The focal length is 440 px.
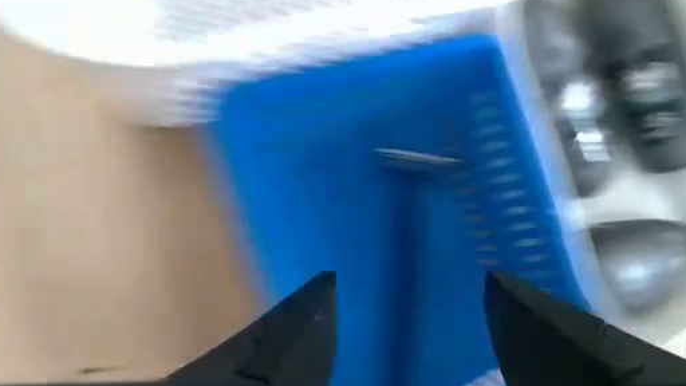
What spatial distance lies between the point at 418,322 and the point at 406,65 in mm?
115

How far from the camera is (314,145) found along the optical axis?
7.67 inches

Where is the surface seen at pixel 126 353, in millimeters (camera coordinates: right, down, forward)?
(-83, 62, 170)

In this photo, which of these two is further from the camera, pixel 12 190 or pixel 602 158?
pixel 602 158

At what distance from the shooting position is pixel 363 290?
193 mm

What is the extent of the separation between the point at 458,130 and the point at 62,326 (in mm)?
178

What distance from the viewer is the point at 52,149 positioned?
0.173 meters

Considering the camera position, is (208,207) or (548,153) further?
(208,207)

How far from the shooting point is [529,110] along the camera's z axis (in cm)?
16.2

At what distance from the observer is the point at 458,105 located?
0.190m

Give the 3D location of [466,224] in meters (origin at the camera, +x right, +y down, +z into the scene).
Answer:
(0.061, 0.015, 0.208)

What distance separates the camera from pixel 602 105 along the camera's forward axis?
210 millimetres

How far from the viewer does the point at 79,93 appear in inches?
7.04

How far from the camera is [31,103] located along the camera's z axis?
0.174 metres

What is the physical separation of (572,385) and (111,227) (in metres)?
0.168

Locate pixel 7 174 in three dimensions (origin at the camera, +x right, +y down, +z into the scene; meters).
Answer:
(-0.123, -0.006, 0.168)

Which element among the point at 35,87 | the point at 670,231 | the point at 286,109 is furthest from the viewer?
the point at 670,231

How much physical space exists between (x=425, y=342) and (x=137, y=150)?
14.9cm

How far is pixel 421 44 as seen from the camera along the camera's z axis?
0.148 metres

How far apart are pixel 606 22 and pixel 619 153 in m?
0.072

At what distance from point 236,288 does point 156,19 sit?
11.7cm

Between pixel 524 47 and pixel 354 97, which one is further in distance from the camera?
pixel 524 47

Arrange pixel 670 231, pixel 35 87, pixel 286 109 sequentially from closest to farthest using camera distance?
pixel 286 109 < pixel 35 87 < pixel 670 231
